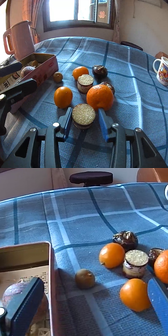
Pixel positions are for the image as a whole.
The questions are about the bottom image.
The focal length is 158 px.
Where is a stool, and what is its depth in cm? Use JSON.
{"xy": [90, 178], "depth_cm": 196.1}
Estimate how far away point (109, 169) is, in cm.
235.4
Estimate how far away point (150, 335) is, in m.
0.138
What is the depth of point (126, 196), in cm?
44.1
